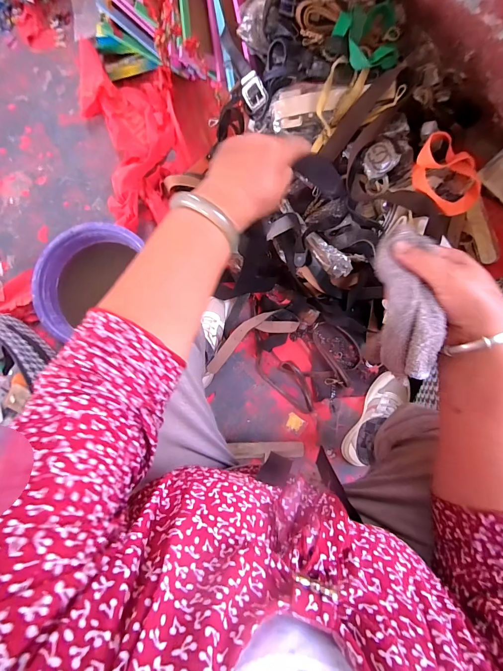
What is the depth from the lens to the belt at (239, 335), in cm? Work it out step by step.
Opposite edges: (206, 370), (297, 321)
True size parallel to the image plane ≈ 24.4 cm
Size in pixels = √((297 − 206)² + (370 − 321)²) = 103 px
Focal length ≈ 320 px
Depth = focal length × true size / size in pixels = 320 × 24.4 / 103 = 75.8 cm
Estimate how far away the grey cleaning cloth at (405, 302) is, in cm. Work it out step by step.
Opposite edges: (405, 224), (415, 379)
True size parallel to the image plane ≈ 13.7 cm
Size in pixels = √((415 − 405)² + (379 − 224)²) = 155 px
Depth = focal length × true size / size in pixels = 320 × 13.7 / 155 = 28.3 cm
